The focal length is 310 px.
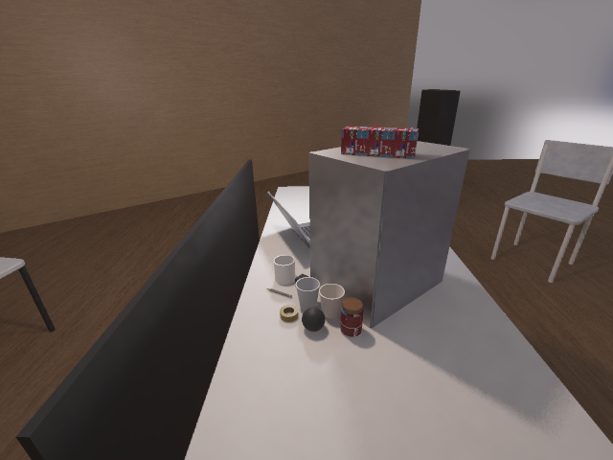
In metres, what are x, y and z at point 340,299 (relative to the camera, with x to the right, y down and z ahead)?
(0.098, 0.200, 0.886)

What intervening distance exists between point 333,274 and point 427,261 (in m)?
0.29

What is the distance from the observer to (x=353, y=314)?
817 millimetres

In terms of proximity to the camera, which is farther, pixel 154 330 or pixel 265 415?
pixel 154 330

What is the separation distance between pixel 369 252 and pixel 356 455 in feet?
1.41

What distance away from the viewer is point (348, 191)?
0.79 meters

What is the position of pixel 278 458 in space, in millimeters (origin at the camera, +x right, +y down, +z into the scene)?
(-53, 430, 580)

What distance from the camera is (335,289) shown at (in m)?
0.94

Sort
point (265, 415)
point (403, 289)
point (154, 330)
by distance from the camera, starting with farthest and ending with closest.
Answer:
point (403, 289) > point (154, 330) > point (265, 415)

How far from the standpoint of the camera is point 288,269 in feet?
3.47

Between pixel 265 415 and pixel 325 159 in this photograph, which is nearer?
pixel 265 415

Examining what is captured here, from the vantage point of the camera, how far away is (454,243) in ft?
8.56

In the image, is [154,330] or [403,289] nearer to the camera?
[154,330]

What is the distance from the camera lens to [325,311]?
0.91 metres

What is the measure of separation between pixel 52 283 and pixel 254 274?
1933 mm

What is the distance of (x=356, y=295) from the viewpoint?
2.907 ft

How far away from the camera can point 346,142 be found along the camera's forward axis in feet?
2.72

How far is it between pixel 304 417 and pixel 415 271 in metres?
0.51

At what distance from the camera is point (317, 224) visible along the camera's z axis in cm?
94.3

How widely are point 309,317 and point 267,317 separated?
0.509 feet

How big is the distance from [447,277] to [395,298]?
31.4cm

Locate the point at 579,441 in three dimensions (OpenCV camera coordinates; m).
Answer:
(0.531, 0.410, 0.598)

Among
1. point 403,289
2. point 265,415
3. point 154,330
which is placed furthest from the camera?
point 403,289
